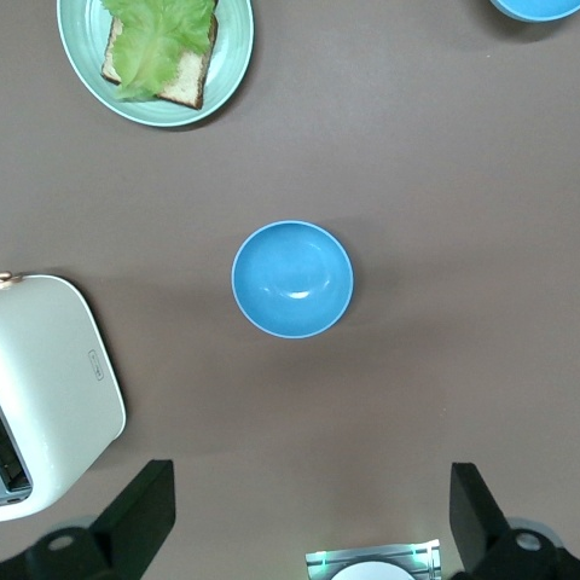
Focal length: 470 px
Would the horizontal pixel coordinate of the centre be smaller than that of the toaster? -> no
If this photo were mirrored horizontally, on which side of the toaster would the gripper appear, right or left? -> left
